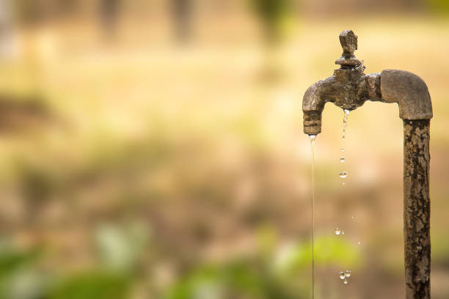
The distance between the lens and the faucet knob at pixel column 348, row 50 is seventy-four centimetres.
